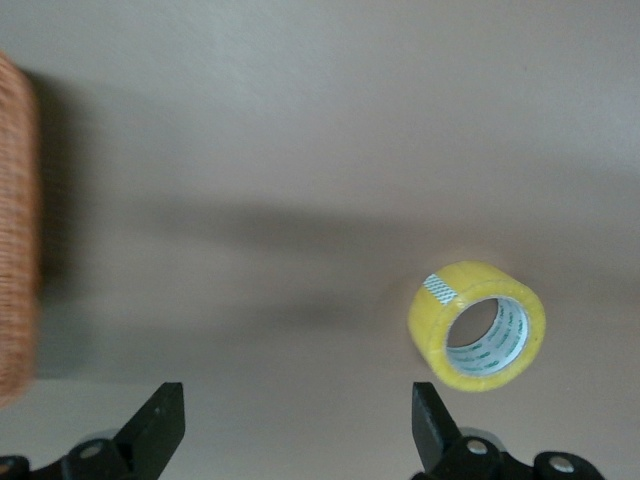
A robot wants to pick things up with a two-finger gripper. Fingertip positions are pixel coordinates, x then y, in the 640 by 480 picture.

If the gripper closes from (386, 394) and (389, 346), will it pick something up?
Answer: No

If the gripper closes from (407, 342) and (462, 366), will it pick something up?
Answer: No

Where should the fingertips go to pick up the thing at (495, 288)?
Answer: [[488, 302], [520, 270]]

